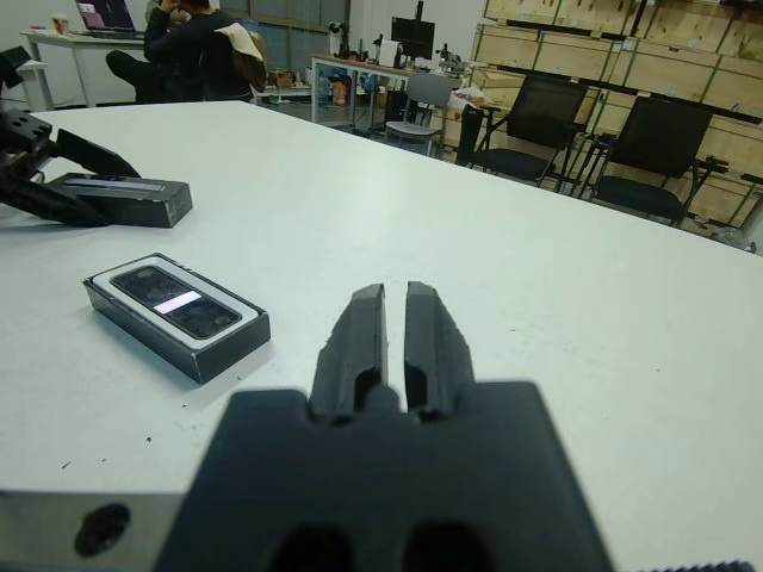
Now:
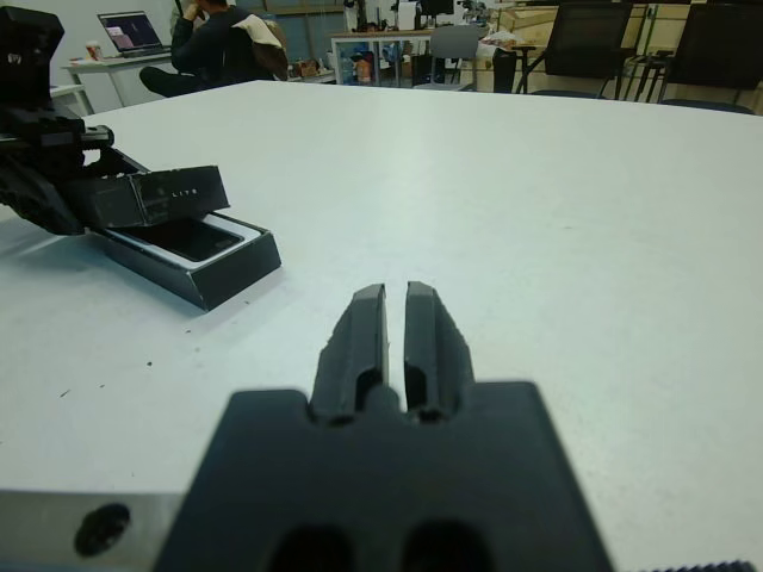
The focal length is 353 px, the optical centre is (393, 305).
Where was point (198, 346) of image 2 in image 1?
[194, 423]
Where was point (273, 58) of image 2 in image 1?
[252, 69]
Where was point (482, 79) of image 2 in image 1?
[450, 127]
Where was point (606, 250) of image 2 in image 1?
[542, 356]
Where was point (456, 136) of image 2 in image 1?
[428, 211]
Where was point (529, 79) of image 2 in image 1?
[492, 136]
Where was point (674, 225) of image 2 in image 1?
[595, 337]
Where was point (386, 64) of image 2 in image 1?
[362, 91]
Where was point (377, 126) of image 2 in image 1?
[357, 186]
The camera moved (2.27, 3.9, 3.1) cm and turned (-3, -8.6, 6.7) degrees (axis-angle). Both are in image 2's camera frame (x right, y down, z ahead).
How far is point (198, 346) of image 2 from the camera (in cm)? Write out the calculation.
Same point in image 1: (194, 423)
Lens distortion: small
Without the rotation = (194, 423) rotated by (3, 8.6, -6.7) degrees = (274, 413)
Shift in x = 274 - 198 = 76 px
Pixels from centre = 274 - 393 = -119 px
Depth = (focal length * move right - pixels from centre * move ahead) / shift = (353 * 2.27 - (-119) * 3.1) / 76 = (801.31 - (-368.9)) / 76 = 1170.21 / 76 = 15.4 cm
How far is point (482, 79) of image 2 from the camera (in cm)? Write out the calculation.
Same point in image 1: (450, 127)
Lens distortion: small
Without the rotation = (450, 127) rotated by (3, 8.6, -6.7) degrees = (485, 88)
Shift in y = 88 - 79 = 9 px, too small to triangulate
Depth by eye ≈ 231.4 cm
